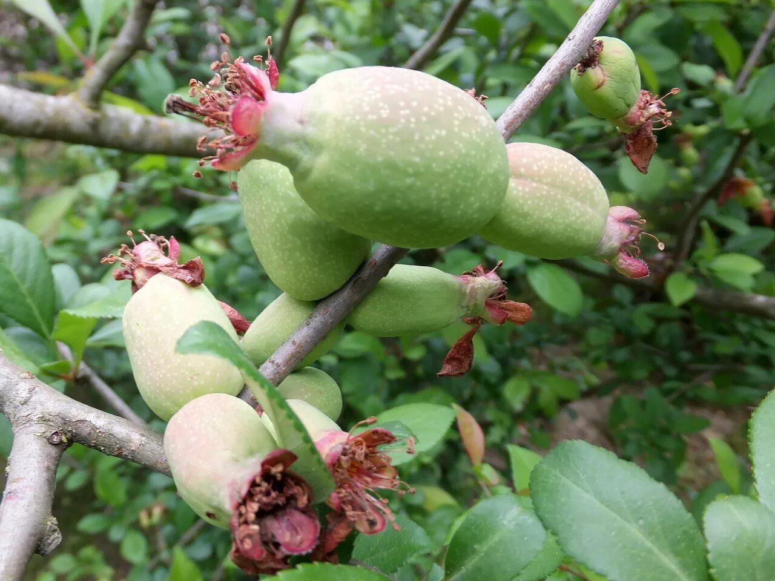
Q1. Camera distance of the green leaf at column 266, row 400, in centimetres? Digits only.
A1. 9.9

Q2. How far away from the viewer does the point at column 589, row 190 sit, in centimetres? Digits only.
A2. 12.6

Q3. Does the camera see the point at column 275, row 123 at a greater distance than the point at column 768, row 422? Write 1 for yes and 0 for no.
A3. 0

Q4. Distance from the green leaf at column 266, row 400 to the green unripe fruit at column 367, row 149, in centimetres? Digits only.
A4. 3.7

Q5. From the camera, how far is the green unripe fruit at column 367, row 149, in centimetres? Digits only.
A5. 9.8

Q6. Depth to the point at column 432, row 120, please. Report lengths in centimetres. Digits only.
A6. 10.1

